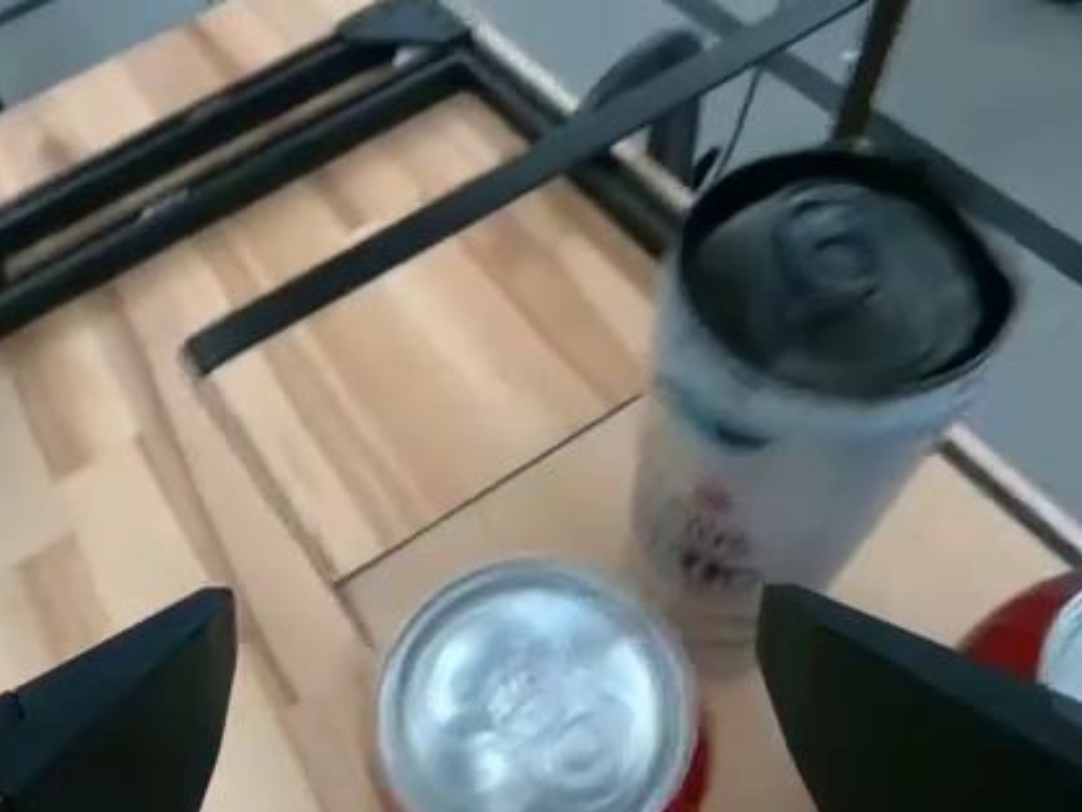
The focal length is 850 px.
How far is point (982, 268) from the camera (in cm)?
13.6
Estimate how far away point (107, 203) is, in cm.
46.9
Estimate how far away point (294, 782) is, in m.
0.310
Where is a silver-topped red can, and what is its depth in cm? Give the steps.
Pixel: (543, 732)
Edge pixels: (374, 735), (704, 735)
Span in pixels = 704 - 374 = 330 px
Real span ≈ 5.6 cm
Distance from the camera = focal length × real span / span in pixels = 850 × 5.6 / 330 = 14.4 cm
